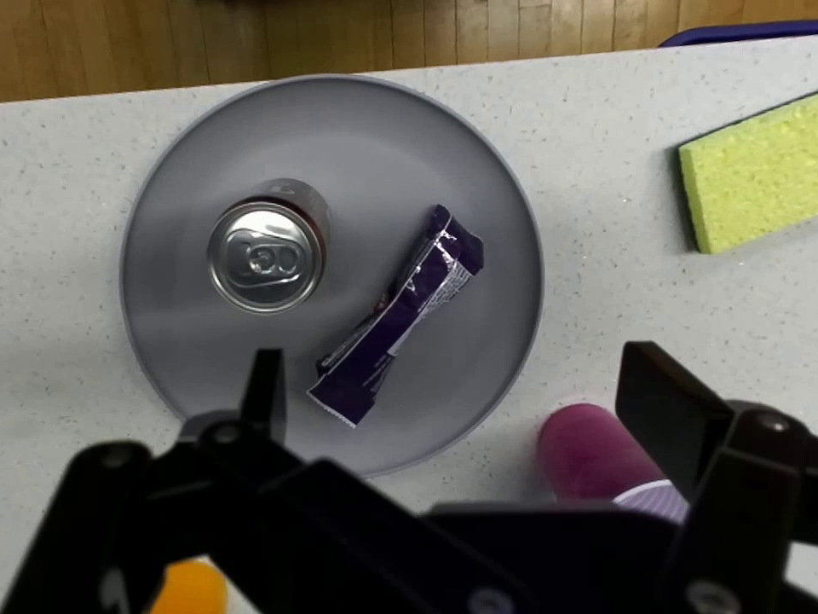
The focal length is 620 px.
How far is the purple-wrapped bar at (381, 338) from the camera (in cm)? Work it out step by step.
True size ≈ 14.2 cm
Opposite edges: (327, 410), (465, 230)
Size in pixels = √((465 − 327)² + (410 − 230)²) = 227 px
Depth = focal length × true size ÷ size in pixels = 620 × 14.2 ÷ 227 = 38.8 cm
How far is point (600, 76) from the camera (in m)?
0.366
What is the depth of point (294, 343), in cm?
41.4
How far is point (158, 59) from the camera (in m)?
1.173
